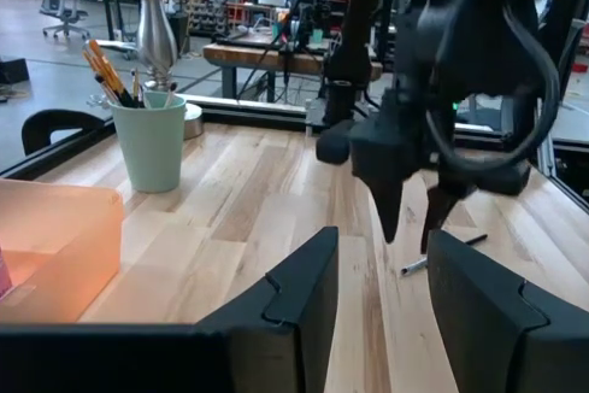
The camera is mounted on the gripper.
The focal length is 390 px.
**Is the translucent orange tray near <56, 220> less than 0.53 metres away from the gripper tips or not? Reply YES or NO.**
YES.

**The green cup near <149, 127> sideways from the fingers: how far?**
Left: 23.7 centimetres.

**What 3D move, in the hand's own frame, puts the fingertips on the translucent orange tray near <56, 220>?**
Left: 27.4 centimetres, down: 8.9 centimetres, forward: 21.5 centimetres.

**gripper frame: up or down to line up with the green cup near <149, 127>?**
Down.

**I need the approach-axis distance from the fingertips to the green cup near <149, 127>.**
33.4 centimetres.

